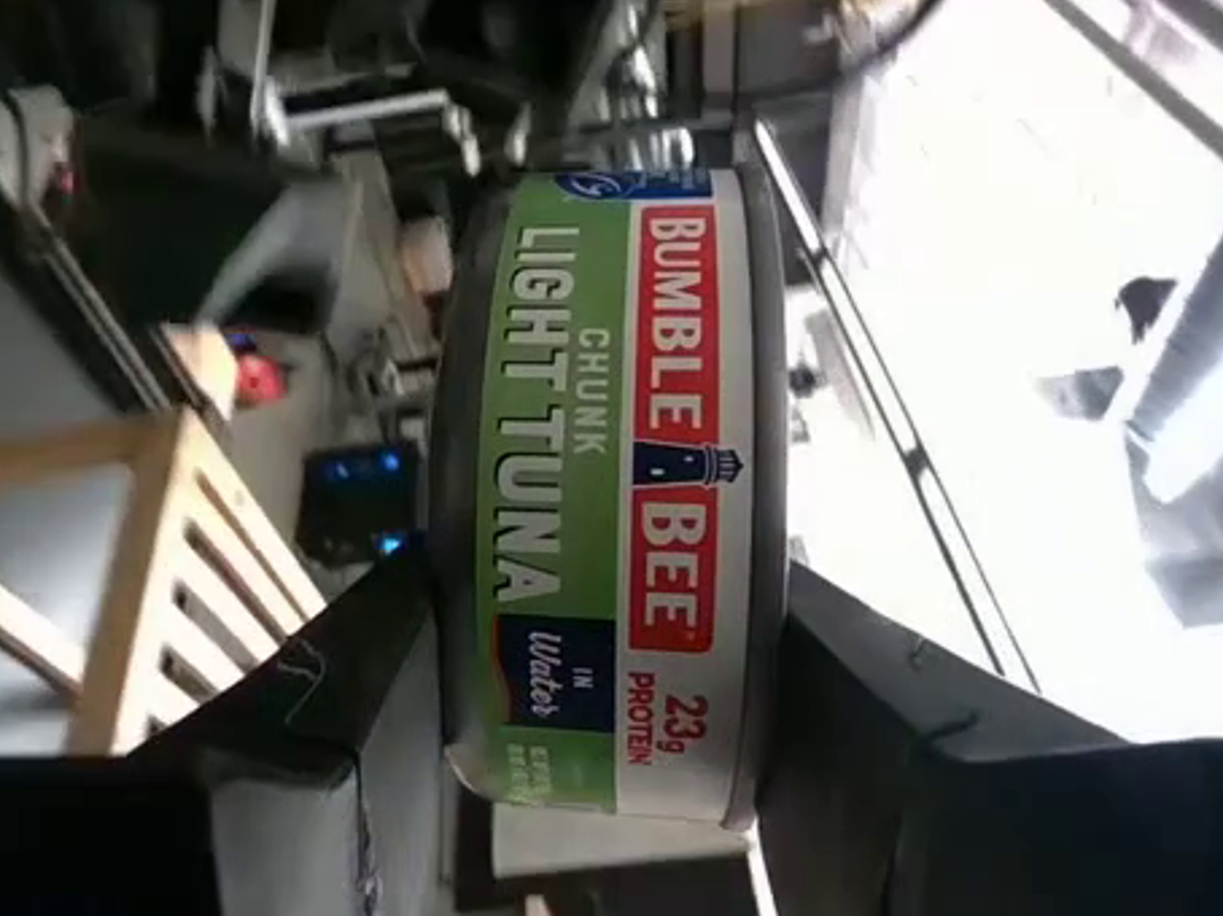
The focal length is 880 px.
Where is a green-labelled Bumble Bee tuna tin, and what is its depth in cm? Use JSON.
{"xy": [607, 416], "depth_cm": 8.4}
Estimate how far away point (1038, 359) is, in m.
3.724
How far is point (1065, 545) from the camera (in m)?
3.645
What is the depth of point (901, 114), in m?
4.301
